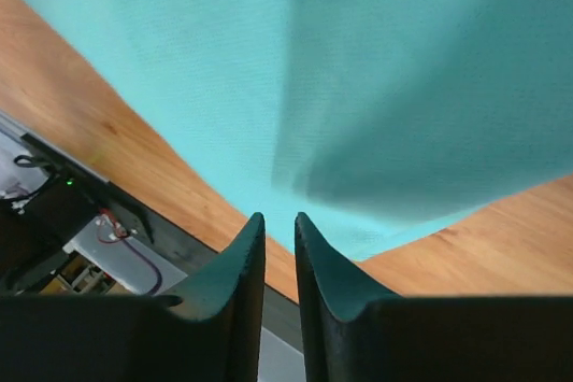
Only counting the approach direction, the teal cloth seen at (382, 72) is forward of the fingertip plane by 1.0cm.
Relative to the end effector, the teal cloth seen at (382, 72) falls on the right.
